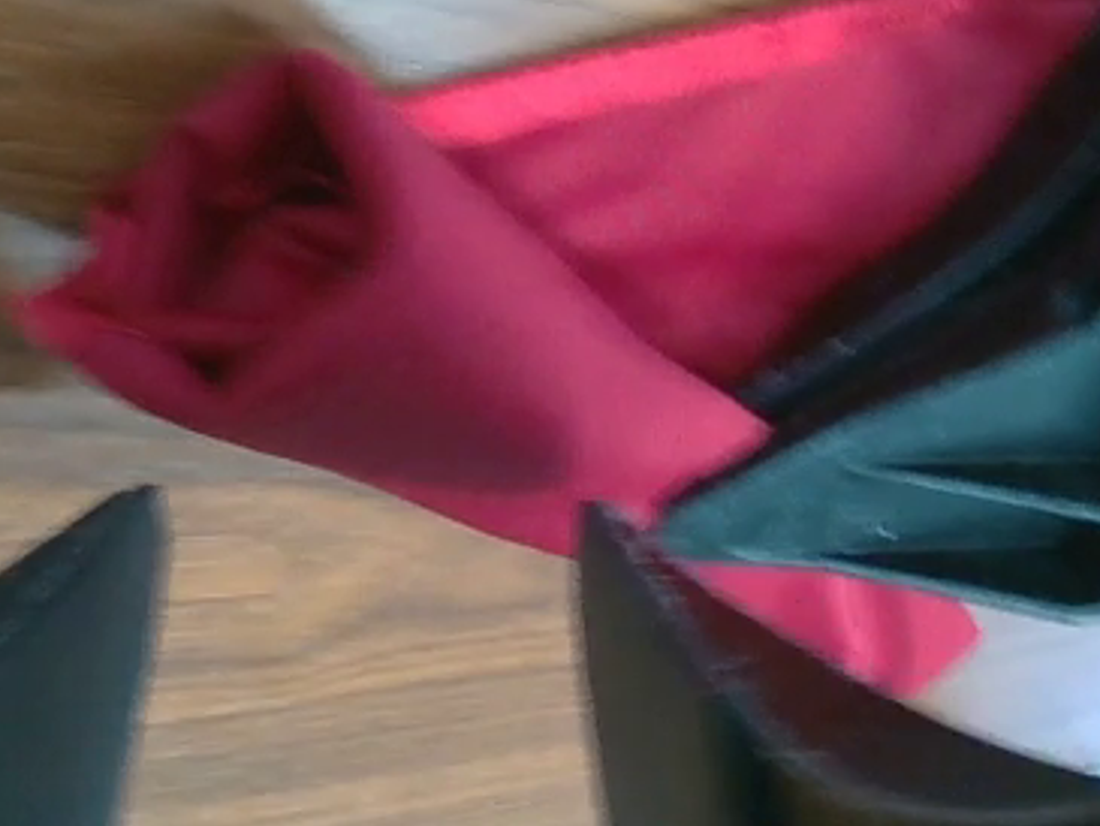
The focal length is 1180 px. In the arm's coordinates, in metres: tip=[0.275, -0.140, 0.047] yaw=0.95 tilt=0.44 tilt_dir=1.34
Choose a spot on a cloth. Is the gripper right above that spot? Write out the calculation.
Cloth: pixel (486, 296)
Spot straight below the gripper: (333, 459)
Gap right in the image ≈ 0.024 m
Gap up in the image ≈ 0.017 m
Image right, in the arm's axes = (cos(yaw), sin(yaw)) = (cos(0.95), sin(0.95)) = (0.582, 0.813)
Image up, in the arm's axes = (-sin(yaw), cos(yaw)) = (-0.813, 0.582)
Move = gap right × image right + gap up × image up = 0.024 × (0.582, 0.813) + 0.017 × (-0.813, 0.582) = (0.000, 0.029) m
Target = tip + move = (0.275, -0.140) + (0.000, 0.029) = (0.275, -0.111) m
Length of the move = √(0.000² + 0.029²) = 0.029 m
Lined up (within 0.02 m)? 0.029 ≥ 0.02, so no
